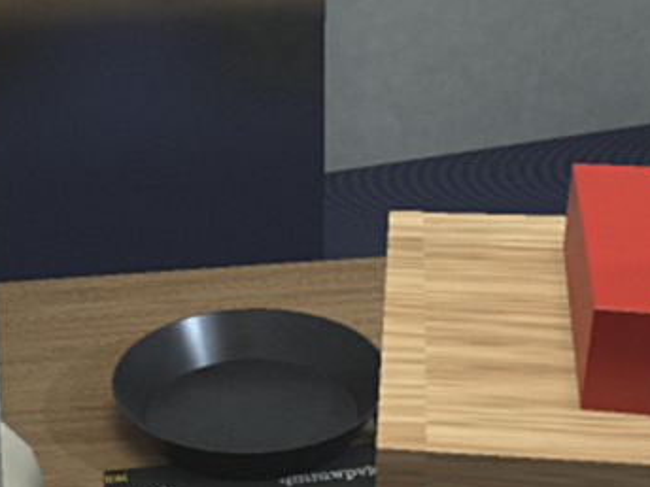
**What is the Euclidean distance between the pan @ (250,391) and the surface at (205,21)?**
1078 mm.

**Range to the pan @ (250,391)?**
958 mm.

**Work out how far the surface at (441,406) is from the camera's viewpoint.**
400 mm.

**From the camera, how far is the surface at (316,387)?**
965 mm.

